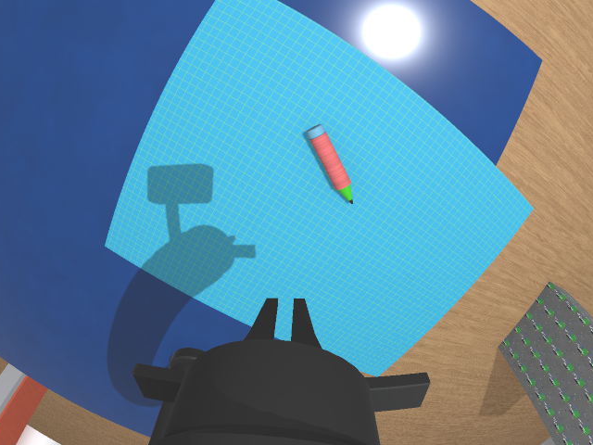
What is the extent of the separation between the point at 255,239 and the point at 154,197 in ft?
0.448

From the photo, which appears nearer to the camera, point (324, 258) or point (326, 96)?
point (326, 96)

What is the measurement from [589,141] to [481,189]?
142.1 cm

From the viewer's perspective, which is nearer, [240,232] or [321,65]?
[321,65]

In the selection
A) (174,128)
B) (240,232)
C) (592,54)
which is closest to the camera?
(174,128)

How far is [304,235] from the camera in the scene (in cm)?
37.3

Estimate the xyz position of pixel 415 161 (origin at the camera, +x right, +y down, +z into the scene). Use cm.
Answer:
(13.7, -7.0, 33.5)

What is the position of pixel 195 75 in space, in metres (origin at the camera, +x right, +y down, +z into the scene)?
(-0.110, -0.158, 0.297)

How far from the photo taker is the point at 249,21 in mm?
275

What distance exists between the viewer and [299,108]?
31.3 centimetres

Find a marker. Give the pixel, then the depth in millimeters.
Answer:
(330, 160), 317 millimeters

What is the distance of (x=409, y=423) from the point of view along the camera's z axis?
72.16 inches

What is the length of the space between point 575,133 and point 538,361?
118.8 centimetres

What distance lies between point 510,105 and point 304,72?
257 mm

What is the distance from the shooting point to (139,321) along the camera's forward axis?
0.440m

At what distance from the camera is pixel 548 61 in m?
0.882

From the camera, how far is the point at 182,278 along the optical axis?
15.79 inches

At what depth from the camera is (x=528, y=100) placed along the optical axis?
962 millimetres
